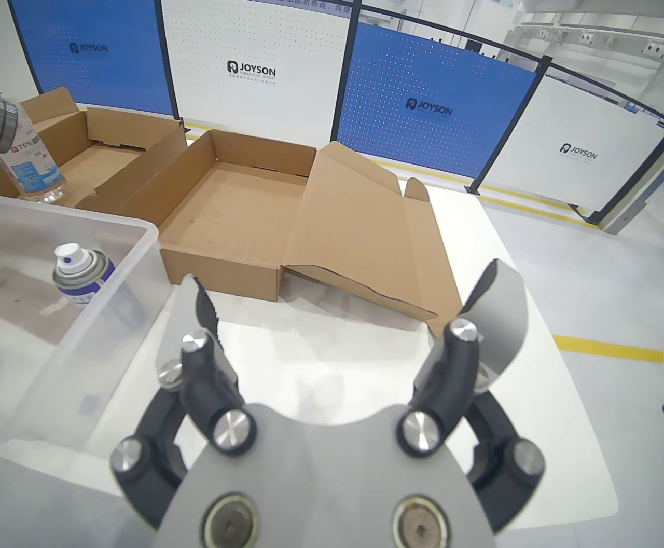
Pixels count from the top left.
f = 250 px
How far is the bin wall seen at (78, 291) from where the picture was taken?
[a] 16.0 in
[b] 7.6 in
b
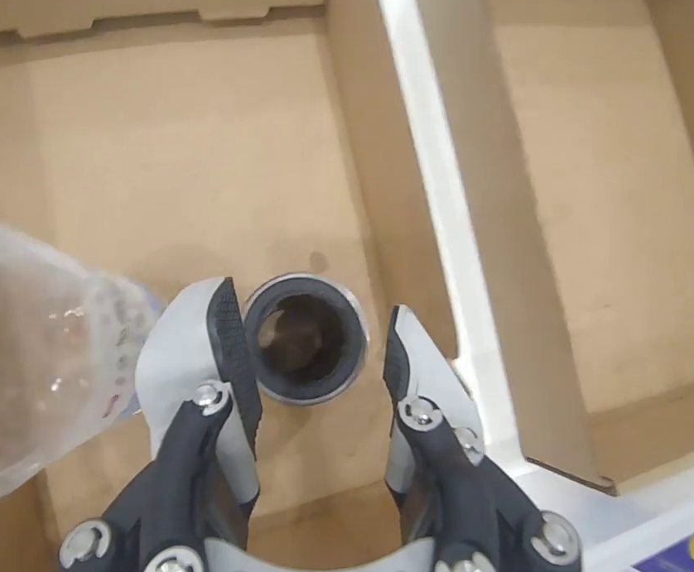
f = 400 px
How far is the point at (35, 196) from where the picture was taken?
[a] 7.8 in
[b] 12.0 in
a
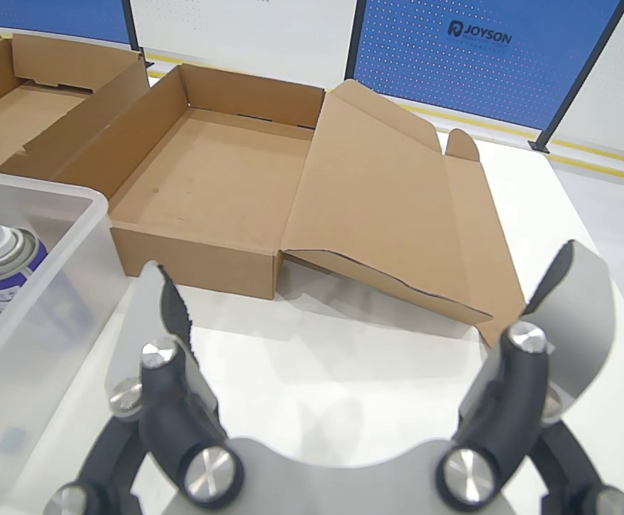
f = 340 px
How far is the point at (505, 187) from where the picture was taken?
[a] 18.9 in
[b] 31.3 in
a
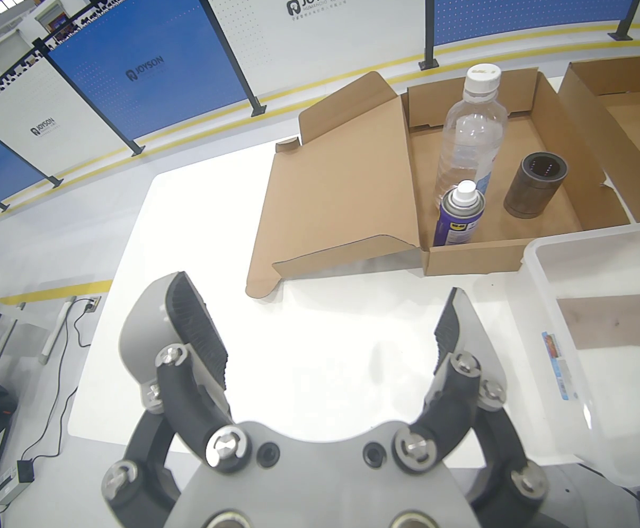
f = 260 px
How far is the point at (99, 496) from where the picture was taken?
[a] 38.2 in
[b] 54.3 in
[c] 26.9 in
a
